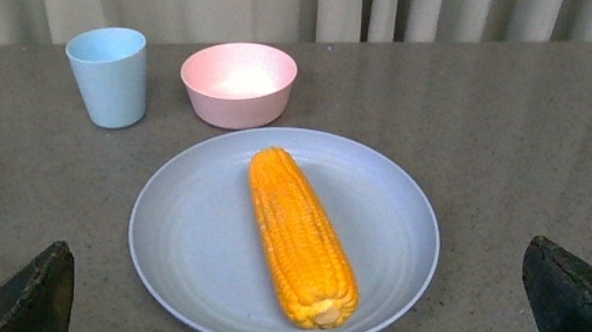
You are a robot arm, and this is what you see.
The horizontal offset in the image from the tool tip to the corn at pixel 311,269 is 3 centimetres right.
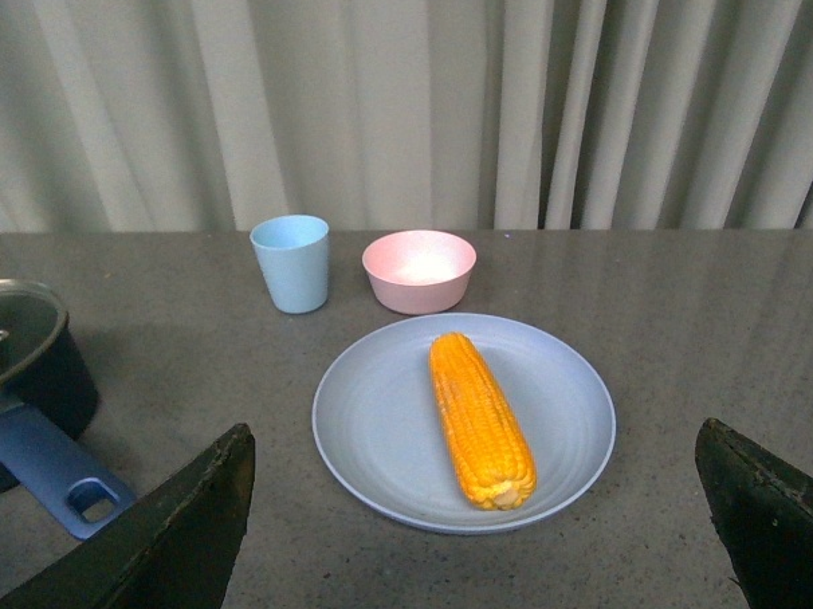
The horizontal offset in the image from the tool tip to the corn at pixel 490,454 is 3 centimetres right.
